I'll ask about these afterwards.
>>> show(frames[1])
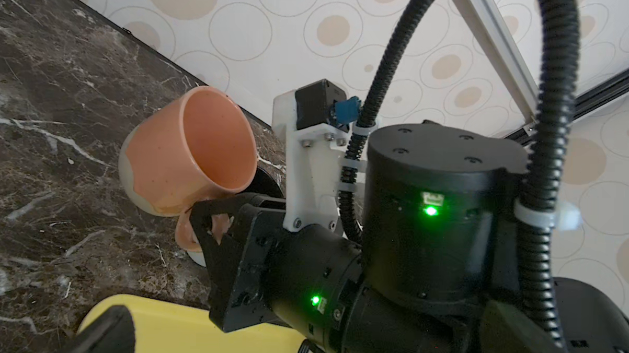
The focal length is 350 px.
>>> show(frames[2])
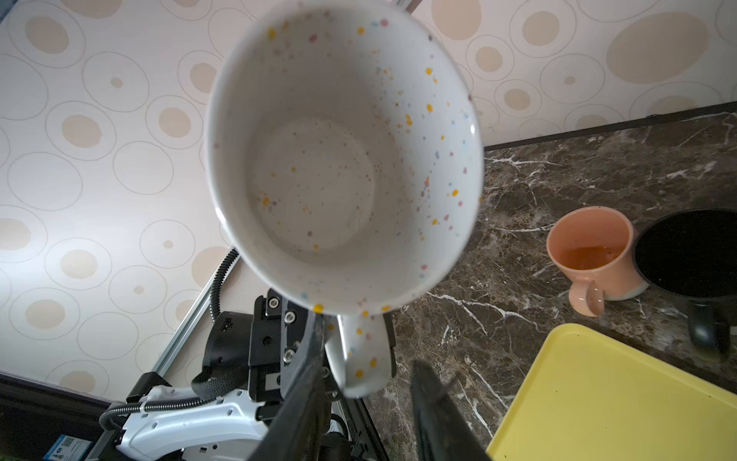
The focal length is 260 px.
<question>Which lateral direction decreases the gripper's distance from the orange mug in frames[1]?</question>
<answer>Left.</answer>
